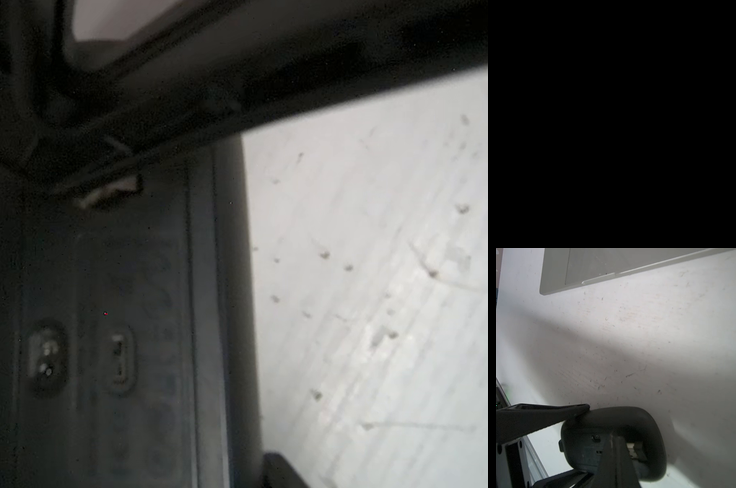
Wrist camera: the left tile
distance camera the spot at pixel (309, 292)
Use a full sentence.
The camera sees the spot at pixel (309, 292) at a depth of 11.0 centimeters.
So how far away from us is the spot at pixel (475, 158) in this picture? Answer in a sentence.
The distance between the camera and the spot at pixel (475, 158) comes out to 11.6 centimeters.
Could you estimate how far the spot at pixel (22, 404) is from the camera? Answer in a sentence.
The distance between the camera and the spot at pixel (22, 404) comes out to 7.2 centimeters.
Guess how far the spot at pixel (436, 127) is from the lens. Use a full sentence.
Looking through the camera, the spot at pixel (436, 127) is about 11.5 centimeters away.
Is the spot at pixel (486, 141) farther from the camera than the spot at pixel (85, 447), or is it the other way around? Use a full sentence.
As for the spot at pixel (486, 141) and the spot at pixel (85, 447), the farther away is the spot at pixel (486, 141).
How far away from the viewer does the spot at pixel (73, 424) sit? Use a full sentence.
Seen from the camera, the spot at pixel (73, 424) lies at a depth of 7.4 centimeters.
Calculate the distance from the spot at pixel (436, 127) to the spot at pixel (486, 141). Use a full sentence.
The vector from the spot at pixel (436, 127) to the spot at pixel (486, 141) has a length of 1.0 centimeters.
Tell me the distance between the spot at pixel (85, 447) and the spot at pixel (22, 404). Use a full sentence.
The 3D distance between the spot at pixel (85, 447) and the spot at pixel (22, 404) comes to 1.2 centimeters.
